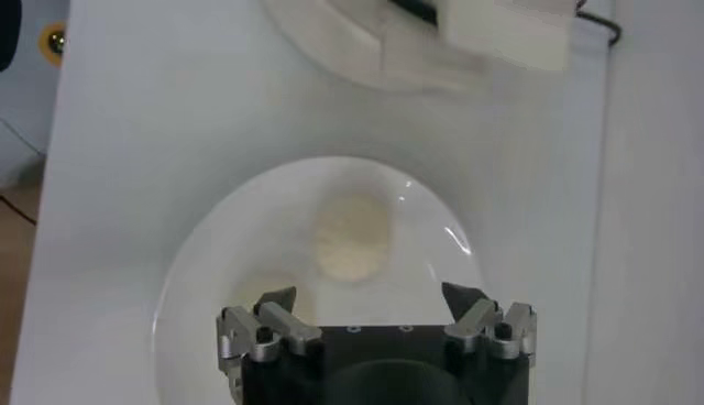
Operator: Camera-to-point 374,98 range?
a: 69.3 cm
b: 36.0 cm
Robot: b
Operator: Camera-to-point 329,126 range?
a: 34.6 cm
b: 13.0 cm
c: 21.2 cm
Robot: a
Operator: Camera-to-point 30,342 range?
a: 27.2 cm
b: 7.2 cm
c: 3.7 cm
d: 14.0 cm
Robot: a
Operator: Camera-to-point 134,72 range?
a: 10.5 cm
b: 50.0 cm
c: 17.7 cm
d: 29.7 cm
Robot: d
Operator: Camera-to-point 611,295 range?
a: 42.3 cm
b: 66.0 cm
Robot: a
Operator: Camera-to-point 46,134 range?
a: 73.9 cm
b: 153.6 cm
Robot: a
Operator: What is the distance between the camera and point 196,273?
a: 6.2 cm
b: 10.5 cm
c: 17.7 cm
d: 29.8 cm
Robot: d
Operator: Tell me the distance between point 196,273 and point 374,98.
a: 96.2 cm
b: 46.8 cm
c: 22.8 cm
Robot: c
